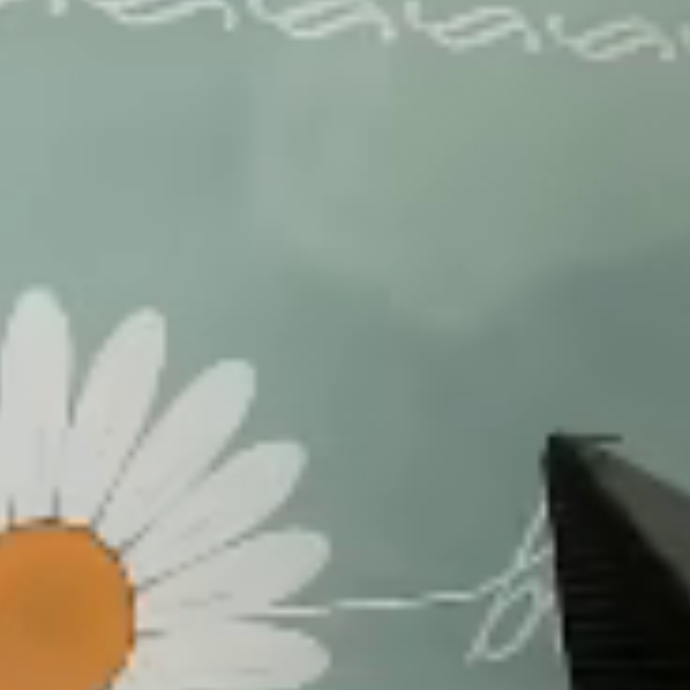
(1) What distance separates point 573,11 from the camera in centimetres?
Solution: About 37.7 cm
(2) Which one is less deep in the scene, point 671,363 or point 131,573?
Solution: Point 131,573
(3) Any idea how far point 438,513 is from point 131,573 in centimetres?
Solution: About 6.7 cm
(4) How far is point 573,11 from point 348,176 in centimetres?
Solution: About 6.5 cm
(5) What's the distance to point 438,513 from the camera position in centimetres?
Solution: About 36.7 cm
(6) How much distance separates the camera from point 348,176 in centimetres?
Solution: About 35.2 cm
(7) Could you work out the distance between point 671,363 and point 326,558 in centimetres?
Solution: About 9.2 cm
